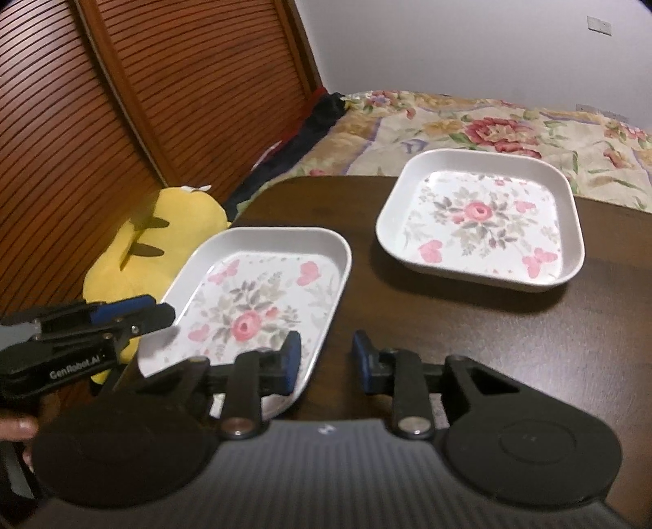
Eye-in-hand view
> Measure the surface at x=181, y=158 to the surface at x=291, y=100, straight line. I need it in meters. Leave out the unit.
0.536
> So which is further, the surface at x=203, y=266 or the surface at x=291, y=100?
surface at x=291, y=100
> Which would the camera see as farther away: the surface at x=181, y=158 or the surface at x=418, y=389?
surface at x=181, y=158
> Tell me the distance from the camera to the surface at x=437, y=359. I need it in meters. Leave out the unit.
0.156
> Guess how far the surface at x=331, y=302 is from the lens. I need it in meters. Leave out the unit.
0.199
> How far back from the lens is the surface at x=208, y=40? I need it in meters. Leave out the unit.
0.625
